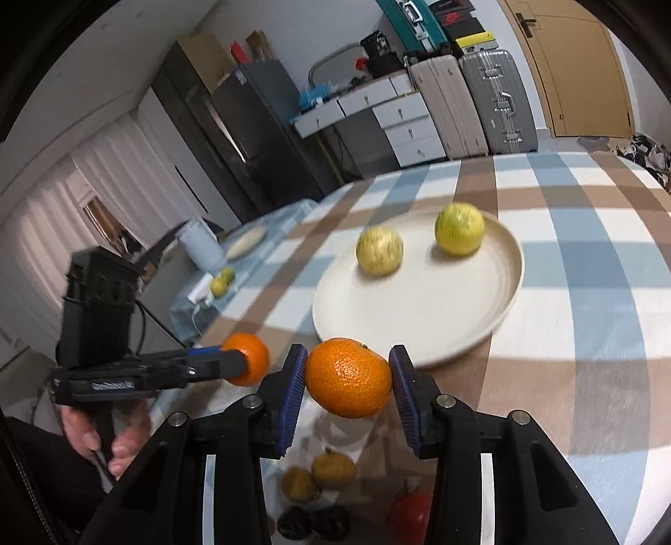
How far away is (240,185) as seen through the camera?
7.995 ft

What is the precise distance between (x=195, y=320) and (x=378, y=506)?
2.569 feet

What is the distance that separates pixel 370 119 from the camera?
181.0 centimetres

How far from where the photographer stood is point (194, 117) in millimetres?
1860

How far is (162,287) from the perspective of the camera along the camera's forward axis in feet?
3.410

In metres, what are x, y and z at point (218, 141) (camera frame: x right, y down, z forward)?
(-1.306, -1.510, 2.041)

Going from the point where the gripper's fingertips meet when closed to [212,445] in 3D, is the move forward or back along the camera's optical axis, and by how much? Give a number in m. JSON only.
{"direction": "back", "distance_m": 0.068}

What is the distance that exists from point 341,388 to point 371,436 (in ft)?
0.276

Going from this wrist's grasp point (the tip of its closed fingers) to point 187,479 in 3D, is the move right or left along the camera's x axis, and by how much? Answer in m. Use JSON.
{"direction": "left", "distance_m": 0.044}

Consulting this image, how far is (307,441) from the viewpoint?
0.171m

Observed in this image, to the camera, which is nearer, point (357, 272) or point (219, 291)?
point (357, 272)

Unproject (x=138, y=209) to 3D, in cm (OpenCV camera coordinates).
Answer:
(-267.5, -103.7, 236.3)

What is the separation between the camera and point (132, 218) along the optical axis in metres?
2.324

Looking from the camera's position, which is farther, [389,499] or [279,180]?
[279,180]

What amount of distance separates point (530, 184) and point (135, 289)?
1.616ft

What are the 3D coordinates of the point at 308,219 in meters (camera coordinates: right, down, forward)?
(-0.083, -0.152, 0.533)

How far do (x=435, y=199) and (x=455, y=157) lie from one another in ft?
4.728

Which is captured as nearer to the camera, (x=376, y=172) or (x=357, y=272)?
(x=357, y=272)

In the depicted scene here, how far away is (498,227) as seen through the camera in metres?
0.204

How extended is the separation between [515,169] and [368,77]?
5.719 ft

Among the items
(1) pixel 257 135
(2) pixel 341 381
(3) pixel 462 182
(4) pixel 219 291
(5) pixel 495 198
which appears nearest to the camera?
(2) pixel 341 381

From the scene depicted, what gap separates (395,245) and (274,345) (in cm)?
16.9

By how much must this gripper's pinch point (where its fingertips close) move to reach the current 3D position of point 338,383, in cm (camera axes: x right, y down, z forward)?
(-0.5, 0.1, -3.0)

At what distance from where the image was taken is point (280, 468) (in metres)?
0.160

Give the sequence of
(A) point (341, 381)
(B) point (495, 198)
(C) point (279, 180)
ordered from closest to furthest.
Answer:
(A) point (341, 381) → (B) point (495, 198) → (C) point (279, 180)

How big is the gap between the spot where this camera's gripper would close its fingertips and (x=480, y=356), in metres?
0.097

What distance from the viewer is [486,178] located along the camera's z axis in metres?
0.330
